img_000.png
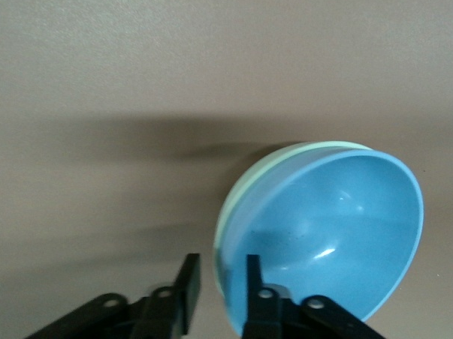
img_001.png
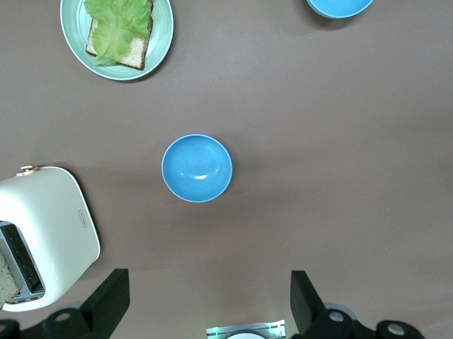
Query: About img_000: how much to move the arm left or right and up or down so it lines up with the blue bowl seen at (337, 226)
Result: 0.082 metres to the right and 0.010 metres up.
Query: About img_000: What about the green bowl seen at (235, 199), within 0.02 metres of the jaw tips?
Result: no
